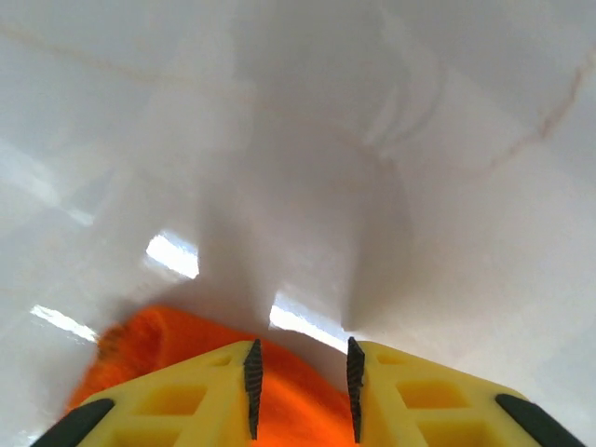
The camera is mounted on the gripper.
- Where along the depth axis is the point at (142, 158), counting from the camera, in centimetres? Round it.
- 8 centimetres from the camera.
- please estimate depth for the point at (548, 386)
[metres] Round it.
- About 0.11 metres from the camera.
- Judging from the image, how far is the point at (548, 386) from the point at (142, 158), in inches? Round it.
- Looks like 5 inches.
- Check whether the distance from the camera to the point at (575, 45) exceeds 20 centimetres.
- no
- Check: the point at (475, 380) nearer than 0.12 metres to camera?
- yes
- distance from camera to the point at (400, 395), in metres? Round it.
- It's about 0.06 metres away.
